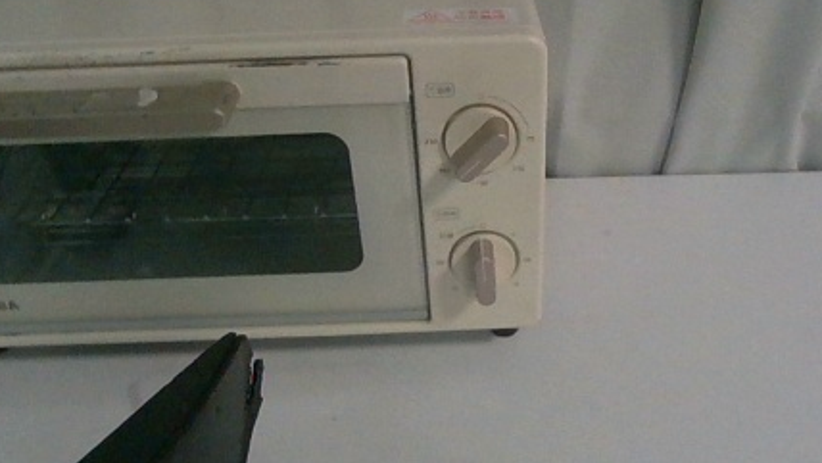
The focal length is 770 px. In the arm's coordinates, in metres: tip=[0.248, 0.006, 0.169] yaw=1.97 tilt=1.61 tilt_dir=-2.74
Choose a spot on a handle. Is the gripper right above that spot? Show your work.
Handle: pixel (79, 106)
Going straight down, the gripper lands: below the picture
Error right in the picture ≈ -0.184 m
Error up in the picture ≈ 0.234 m
Picture right, in the arm's axes = (cos(yaw), sin(yaw)) = (cos(1.97), sin(1.97)) = (-0.389, 0.921)
Picture up, in the arm's axes = (-sin(yaw), cos(yaw)) = (-0.921, -0.389)
Move = error right × picture right + error up × picture up = -0.184 × (-0.389, 0.921) + 0.234 × (-0.921, -0.389) = (-0.144, -0.260) m
Goal = tip + move = (0.248, 0.006) + (-0.144, -0.260) = (0.104, -0.254) m
Distance to move = √((-0.144)² + (-0.260)²) = 0.297 m
Lined up (within 0.02 m)? 0.297 ≥ 0.02, so no
